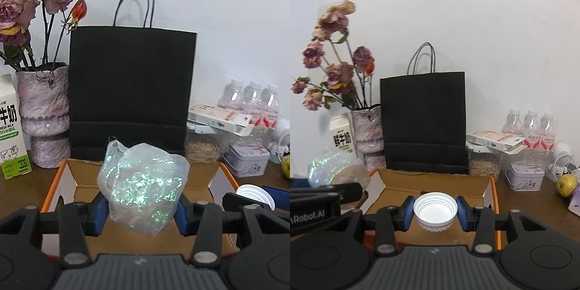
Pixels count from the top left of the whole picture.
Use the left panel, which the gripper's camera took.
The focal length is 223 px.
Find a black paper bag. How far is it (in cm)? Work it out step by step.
Position in the image: (132, 90)
Opposite edges: (68, 92), (190, 95)
Size in pixels = √((190 - 68)² + (95 - 92)²) = 122 px
Physical size ≈ 25.3 cm
Depth = focal length × physical size / size in pixels = 223 × 25.3 / 122 = 46.2 cm
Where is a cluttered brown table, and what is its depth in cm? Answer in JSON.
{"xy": [3, 194], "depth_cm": 41.0}
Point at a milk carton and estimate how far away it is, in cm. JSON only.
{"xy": [4, 125], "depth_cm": 41.3}
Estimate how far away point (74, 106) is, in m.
0.453
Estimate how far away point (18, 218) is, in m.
0.083
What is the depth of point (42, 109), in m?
0.434
